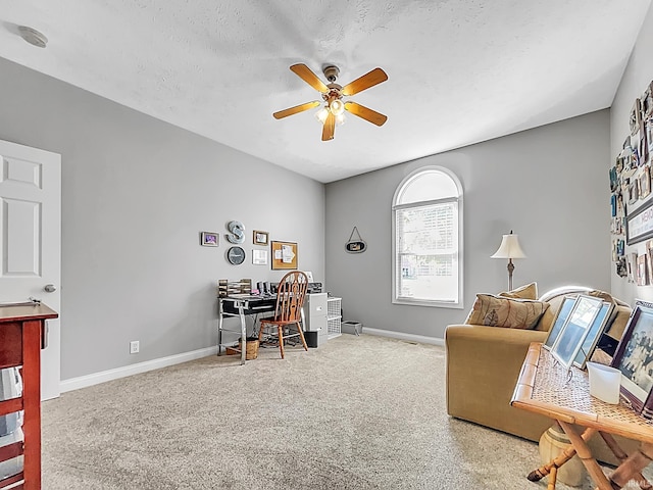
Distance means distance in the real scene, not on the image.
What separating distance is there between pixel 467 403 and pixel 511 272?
1.93 m

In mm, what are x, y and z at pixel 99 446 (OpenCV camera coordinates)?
(-1336, 1186, 1884)

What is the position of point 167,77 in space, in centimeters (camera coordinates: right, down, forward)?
(-130, -138, 263)

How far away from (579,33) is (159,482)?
11.8ft

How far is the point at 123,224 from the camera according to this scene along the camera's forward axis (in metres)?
3.12

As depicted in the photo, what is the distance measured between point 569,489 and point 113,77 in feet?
13.2

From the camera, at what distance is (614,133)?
300cm

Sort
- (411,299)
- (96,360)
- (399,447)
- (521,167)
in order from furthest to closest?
1. (411,299)
2. (521,167)
3. (96,360)
4. (399,447)

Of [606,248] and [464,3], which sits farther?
[606,248]

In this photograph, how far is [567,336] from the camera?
1.59 meters

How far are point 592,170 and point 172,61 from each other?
4.02m

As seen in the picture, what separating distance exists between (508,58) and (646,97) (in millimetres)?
872

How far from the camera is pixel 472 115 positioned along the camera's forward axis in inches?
129

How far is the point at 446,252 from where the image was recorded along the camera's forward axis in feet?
14.4

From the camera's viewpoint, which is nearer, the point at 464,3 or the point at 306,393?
the point at 464,3

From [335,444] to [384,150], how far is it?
11.3 ft

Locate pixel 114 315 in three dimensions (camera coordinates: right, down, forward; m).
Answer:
(-2.01, 0.67, 3.03)

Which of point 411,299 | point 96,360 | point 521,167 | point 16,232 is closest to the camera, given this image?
point 16,232

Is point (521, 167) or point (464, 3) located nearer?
point (464, 3)

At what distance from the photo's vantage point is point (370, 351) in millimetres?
3971

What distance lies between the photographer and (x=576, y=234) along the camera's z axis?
11.0 ft

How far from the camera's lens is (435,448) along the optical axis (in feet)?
6.08

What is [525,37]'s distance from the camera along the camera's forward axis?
2.14m
